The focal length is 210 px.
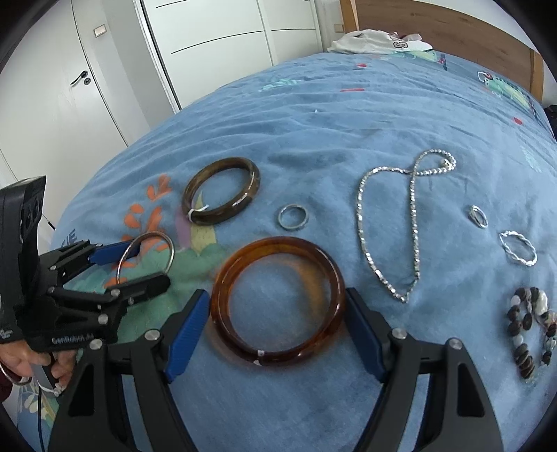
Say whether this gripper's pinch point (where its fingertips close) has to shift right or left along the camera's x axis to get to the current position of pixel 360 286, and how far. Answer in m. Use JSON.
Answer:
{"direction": "right", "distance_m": 0.044}

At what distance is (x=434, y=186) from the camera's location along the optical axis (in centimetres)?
12.8

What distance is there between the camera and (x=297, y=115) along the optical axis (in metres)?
0.241

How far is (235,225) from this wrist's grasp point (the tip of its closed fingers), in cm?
5.8

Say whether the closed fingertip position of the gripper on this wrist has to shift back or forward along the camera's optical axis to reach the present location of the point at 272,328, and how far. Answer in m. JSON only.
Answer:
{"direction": "back", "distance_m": 0.025}

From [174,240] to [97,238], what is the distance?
14.9 cm

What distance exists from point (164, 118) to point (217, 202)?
1.093 m

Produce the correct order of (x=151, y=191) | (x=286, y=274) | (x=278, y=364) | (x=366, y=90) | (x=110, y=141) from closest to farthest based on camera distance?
(x=278, y=364) → (x=286, y=274) → (x=151, y=191) → (x=366, y=90) → (x=110, y=141)

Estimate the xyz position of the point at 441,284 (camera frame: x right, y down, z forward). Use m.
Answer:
(0.092, 0.028, 0.090)

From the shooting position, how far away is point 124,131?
3.517ft

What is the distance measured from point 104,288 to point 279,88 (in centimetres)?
43.2

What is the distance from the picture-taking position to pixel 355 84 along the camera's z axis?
1.024 ft

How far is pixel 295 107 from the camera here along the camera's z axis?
0.858ft

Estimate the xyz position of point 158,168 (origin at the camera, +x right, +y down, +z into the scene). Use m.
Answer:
(-0.158, -0.090, 0.250)

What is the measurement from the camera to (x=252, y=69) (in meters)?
0.979

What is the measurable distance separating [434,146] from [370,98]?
15.3 centimetres

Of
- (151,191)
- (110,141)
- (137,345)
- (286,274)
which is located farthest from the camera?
(110,141)

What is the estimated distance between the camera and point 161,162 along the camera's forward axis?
0.835ft

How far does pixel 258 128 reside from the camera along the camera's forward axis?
0.773 ft

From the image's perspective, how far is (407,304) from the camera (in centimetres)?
9.1

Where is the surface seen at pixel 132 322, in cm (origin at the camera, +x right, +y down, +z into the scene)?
(-10.8, 6.7, 12.5)

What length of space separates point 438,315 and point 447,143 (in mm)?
189

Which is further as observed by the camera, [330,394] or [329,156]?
[329,156]

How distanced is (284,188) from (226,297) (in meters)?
0.091

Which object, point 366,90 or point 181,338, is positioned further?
point 366,90

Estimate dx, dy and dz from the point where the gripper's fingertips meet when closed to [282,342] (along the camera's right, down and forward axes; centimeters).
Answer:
(0.3, 1.9, -3.0)

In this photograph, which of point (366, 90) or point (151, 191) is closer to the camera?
point (151, 191)
